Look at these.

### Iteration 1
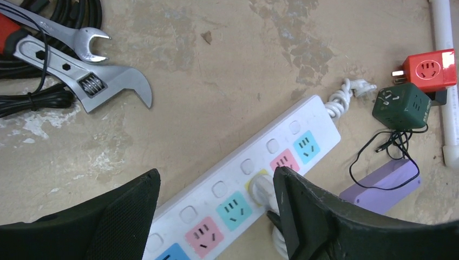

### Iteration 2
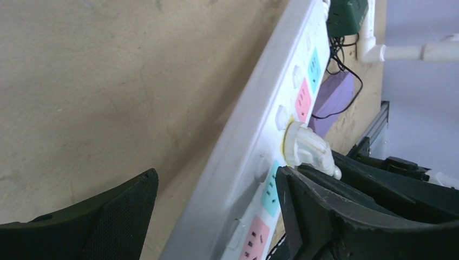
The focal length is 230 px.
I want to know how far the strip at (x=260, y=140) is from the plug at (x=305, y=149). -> 50 millimetres.
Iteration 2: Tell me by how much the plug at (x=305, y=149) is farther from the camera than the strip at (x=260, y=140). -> 31 millimetres.
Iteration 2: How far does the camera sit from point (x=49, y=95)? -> 144 millimetres.
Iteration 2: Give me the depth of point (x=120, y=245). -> 92 millimetres.
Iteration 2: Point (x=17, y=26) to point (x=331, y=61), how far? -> 405 millimetres.
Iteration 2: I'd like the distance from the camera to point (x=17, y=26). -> 129 millimetres.
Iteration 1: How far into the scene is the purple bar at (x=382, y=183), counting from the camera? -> 360 millimetres.
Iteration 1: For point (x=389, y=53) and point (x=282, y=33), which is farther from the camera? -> Point (x=389, y=53).
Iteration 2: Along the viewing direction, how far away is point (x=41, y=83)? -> 140 millimetres.
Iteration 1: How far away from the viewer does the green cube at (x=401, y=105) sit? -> 360 millimetres.
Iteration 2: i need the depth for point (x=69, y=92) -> 151 millimetres.
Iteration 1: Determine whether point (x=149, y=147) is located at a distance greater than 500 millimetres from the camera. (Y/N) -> N.
